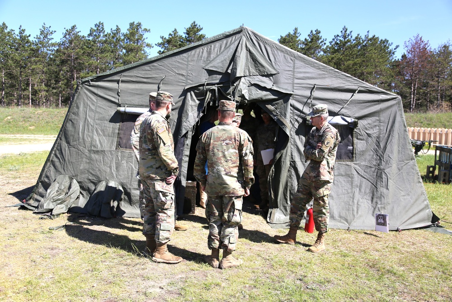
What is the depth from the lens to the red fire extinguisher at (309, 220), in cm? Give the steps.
Opposite edges: (312, 207), (308, 233)
Real size across the line of sight ≈ 40.7 cm
Apparent size = √((312 − 308)² + (233 − 207)²) = 26 px
Focal length ≈ 350 px
Distance = focal length × real size ÷ apparent size = 350 × 40.7 ÷ 26 = 547.9 cm
